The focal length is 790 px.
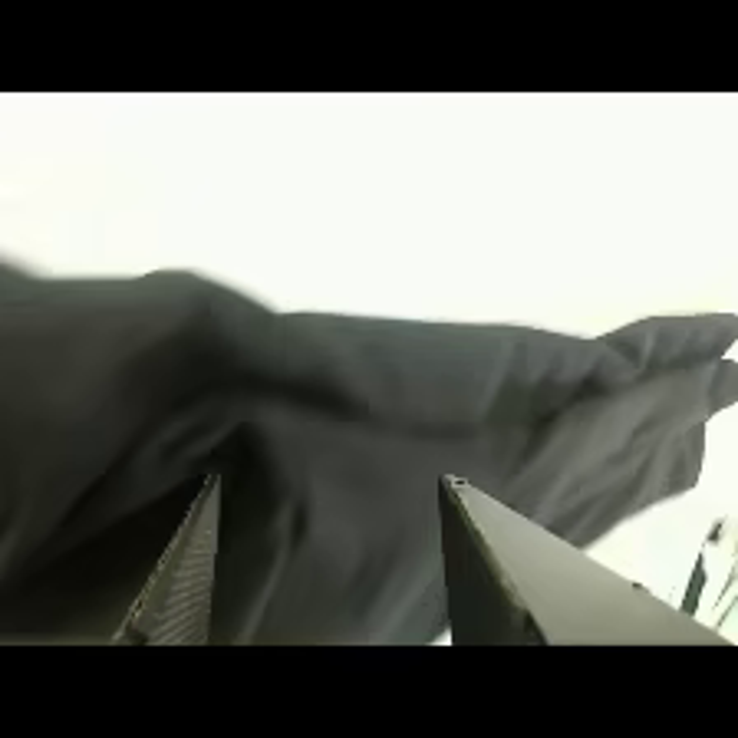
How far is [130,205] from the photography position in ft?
0.602

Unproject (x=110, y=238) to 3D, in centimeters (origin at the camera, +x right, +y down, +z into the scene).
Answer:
(-5.4, -3.3, 18.2)

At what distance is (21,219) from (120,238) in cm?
2.4

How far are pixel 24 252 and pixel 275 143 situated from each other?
0.074 meters

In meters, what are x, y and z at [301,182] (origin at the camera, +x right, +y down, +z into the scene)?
(-0.012, -0.055, 0.220)

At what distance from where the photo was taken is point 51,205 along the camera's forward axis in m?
0.170

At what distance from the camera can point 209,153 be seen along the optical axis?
19.5cm

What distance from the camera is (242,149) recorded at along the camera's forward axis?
20.3cm

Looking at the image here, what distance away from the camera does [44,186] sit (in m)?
0.168

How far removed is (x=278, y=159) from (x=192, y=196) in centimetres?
2.9

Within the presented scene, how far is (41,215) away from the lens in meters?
0.169

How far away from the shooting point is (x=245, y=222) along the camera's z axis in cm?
21.0

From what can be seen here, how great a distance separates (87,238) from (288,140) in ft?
0.212

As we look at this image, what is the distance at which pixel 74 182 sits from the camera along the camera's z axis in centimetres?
17.2

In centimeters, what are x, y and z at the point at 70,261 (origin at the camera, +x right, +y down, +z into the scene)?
(-6.1, -2.7, 17.7)

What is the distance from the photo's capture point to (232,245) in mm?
208
